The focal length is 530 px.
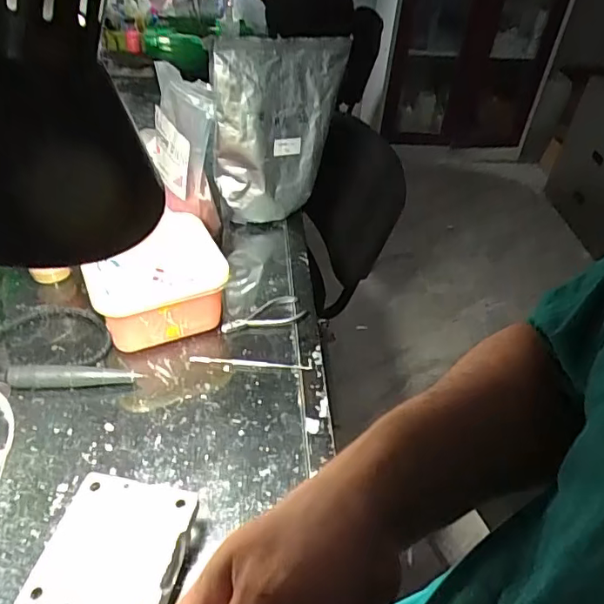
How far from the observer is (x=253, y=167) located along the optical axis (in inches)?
34.01

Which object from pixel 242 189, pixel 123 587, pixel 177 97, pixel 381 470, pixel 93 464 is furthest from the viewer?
pixel 242 189

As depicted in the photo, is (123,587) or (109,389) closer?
(123,587)

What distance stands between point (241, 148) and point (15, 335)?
0.431 m

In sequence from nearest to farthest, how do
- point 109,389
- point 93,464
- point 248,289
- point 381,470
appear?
1. point 381,470
2. point 93,464
3. point 109,389
4. point 248,289

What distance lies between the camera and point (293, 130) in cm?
84.4

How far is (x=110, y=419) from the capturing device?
2.052 ft

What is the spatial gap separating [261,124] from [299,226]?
195 millimetres

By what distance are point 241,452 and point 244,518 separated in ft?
0.254

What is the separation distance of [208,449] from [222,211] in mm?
450

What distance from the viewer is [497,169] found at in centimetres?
253.2

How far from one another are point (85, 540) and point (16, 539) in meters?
0.094

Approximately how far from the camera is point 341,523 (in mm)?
204

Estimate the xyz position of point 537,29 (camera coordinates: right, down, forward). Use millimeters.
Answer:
(802, -929, 1803)

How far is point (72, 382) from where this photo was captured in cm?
64.9

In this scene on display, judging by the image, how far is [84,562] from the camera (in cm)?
46.3

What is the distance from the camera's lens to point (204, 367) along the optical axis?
0.696 m

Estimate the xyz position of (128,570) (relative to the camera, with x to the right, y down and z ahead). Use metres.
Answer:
(-0.150, 0.232, 0.457)

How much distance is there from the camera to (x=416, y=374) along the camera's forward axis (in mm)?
1755

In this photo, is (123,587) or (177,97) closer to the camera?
(123,587)

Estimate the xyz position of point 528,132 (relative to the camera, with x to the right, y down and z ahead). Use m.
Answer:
(0.980, -0.732, 2.290)

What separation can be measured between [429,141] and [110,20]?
154.3cm

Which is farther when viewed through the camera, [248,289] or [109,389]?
[248,289]
